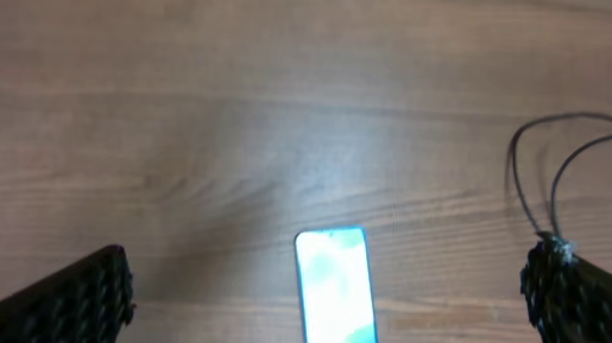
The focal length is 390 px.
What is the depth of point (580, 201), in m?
0.481
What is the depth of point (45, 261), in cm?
36.8
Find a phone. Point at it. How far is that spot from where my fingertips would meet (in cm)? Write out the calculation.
Where the fingertips would meet: at (313, 266), depth ~ 9.5 cm
Phone: at (330, 248), depth ~ 40.9 cm
Ahead = object depth - fingertip depth = 40.9 - 9.5 = 31.4 cm
Right of the fingertips ~ 1.5 cm
Down from the fingertips ~ 9.2 cm
Straight-line distance = sqrt(ahead**2 + right**2 + down**2) = sqrt(31.4**2 + 1.5**2 + 9.2**2) = 32.8 cm
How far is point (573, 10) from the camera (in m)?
0.527
